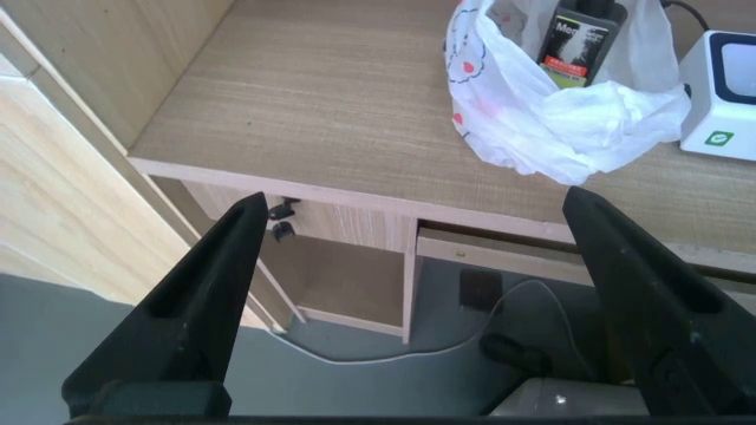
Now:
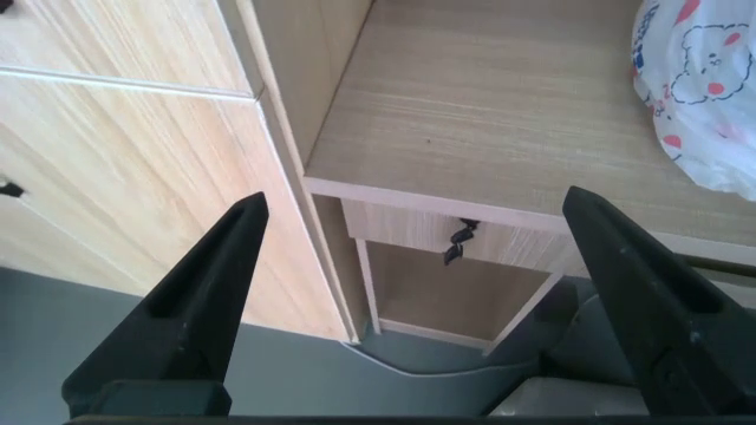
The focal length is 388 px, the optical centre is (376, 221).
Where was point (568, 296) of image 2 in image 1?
[493, 286]
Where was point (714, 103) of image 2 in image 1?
[469, 81]
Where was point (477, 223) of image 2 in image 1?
[299, 201]
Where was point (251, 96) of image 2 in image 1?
[19, 75]
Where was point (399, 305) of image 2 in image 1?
[318, 293]
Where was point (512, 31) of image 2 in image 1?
[362, 22]
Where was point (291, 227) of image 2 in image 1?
[140, 207]
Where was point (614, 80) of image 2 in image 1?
[443, 66]
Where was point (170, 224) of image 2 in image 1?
[42, 208]
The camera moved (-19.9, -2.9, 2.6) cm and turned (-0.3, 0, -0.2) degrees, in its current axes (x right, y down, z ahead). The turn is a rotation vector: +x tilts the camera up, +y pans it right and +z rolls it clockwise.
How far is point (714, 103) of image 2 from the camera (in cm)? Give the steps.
Same point in image 1: (469, 81)
Lens distortion: small
Corrected for the turn = (469, 81) rotated by (0.3, 0, 0.2) degrees = (470, 79)
Disparity in x = 470 - 714 = -244 px
Pixels from centre = 470 - 376 = 94 px
Depth = (focal length * move right - pixels from centre * move ahead) / disparity = (388 * (-19.9) - 94 * 2.6) / (-244) = (-7721.2 - 244.4) / (-244) = -7965.6 / (-244) = 32.6 cm
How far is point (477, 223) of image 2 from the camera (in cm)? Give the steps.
Same point in image 1: (299, 201)
Lens distortion: small
Corrected for the turn = (299, 201) rotated by (0.3, 0, 0.2) degrees = (299, 199)
Disparity in x = 299 - 477 = -178 px
Pixels from centre = 299 - 376 = -77 px
Depth = (focal length * move right - pixels from centre * move ahead) / disparity = (388 * (-19.9) - (-77) * 2.6) / (-178) = (-7721.2 - (-200.2)) / (-178) = -7521 / (-178) = 42.3 cm
